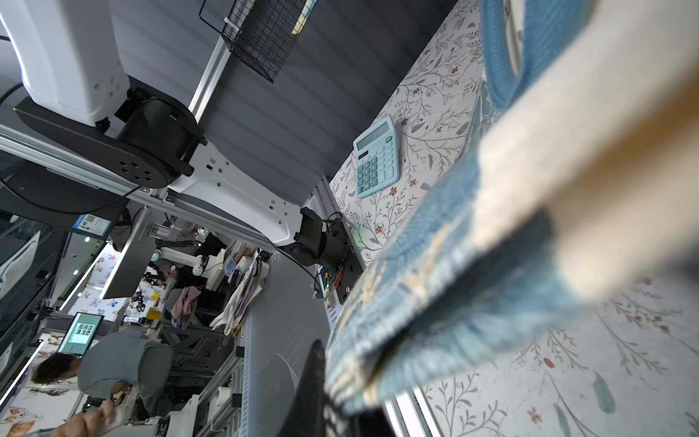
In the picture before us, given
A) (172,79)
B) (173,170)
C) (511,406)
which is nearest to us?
(511,406)

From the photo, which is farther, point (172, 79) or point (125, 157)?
point (172, 79)

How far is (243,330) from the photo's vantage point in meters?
0.815

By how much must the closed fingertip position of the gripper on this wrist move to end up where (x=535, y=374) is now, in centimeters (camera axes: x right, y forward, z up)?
(18.6, 13.6, -9.0)

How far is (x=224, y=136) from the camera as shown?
2.129ft

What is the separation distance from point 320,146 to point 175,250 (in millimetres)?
1001

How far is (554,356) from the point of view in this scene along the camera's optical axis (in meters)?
0.226

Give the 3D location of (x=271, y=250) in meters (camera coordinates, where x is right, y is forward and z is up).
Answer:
(-0.234, 0.848, -0.116)

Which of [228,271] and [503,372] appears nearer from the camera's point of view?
[503,372]

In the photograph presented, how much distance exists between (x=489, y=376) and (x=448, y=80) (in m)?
0.465

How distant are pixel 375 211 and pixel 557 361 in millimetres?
338

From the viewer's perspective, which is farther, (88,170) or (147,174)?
(88,170)

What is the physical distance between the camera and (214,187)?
323 millimetres

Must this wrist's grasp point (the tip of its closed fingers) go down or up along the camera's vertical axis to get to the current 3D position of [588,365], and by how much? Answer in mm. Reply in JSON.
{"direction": "down", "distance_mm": 70}

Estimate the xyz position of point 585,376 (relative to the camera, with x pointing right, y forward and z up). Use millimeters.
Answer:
(210, 207, -128)

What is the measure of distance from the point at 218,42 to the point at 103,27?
14.14 inches

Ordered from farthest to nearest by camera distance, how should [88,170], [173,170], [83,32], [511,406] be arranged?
[88,170]
[173,170]
[511,406]
[83,32]

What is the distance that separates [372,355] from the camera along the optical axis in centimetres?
7.4

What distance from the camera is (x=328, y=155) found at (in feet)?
2.439

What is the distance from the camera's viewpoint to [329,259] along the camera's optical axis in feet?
1.614

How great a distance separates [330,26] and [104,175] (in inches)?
25.99

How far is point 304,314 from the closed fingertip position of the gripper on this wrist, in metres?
0.507

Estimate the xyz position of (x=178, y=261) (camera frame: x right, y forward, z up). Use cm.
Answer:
(-80.9, 124.2, -22.0)

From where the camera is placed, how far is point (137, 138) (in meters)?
0.254

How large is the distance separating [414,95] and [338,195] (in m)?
0.285

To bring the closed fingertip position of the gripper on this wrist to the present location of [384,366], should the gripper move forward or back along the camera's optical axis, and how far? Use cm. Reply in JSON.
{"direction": "back", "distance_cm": 2.2}

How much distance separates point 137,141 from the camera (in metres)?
0.253
